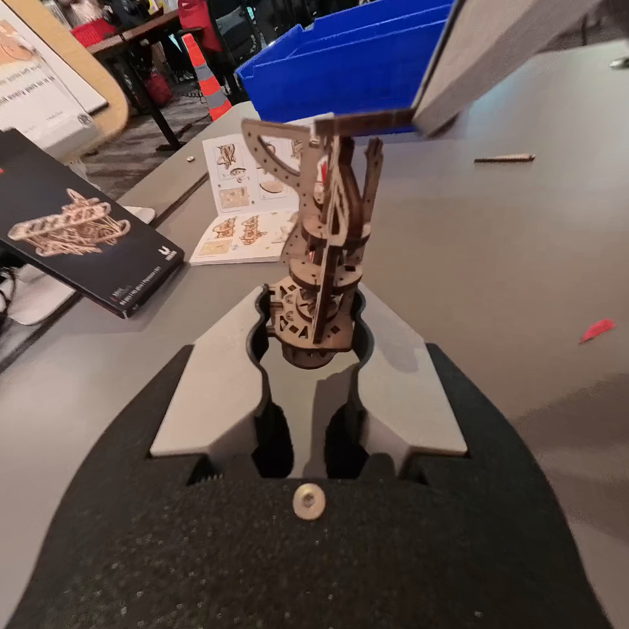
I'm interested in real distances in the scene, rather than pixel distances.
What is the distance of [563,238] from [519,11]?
0.229 meters

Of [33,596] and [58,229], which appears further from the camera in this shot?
[58,229]

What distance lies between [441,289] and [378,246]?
7.4 cm

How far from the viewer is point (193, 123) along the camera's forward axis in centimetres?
291.5

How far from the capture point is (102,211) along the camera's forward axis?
0.896ft

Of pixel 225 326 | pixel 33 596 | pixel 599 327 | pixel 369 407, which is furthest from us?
pixel 599 327

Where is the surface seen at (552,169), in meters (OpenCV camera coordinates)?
(0.226, -0.138, 0.256)

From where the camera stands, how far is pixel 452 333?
18.8cm

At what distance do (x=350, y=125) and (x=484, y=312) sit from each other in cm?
17.6

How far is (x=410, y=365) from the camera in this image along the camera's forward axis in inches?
3.35

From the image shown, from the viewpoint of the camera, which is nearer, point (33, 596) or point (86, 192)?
point (33, 596)

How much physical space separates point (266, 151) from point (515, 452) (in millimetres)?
99

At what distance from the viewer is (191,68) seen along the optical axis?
12.812 feet

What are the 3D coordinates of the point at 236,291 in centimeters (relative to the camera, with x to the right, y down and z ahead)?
(-7.8, -2.3, 26.9)

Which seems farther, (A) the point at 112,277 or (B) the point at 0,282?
(B) the point at 0,282

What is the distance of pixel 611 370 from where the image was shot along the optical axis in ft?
0.499

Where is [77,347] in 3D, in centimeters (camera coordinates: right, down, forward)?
(-24.6, 3.5, 27.9)

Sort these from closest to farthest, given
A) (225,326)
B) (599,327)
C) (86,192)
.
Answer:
1. (225,326)
2. (599,327)
3. (86,192)

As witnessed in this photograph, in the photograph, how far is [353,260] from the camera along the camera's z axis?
102mm

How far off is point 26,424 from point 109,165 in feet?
11.749

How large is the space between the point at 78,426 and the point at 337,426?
0.217m

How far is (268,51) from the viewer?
42.8 cm

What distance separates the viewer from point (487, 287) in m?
0.202
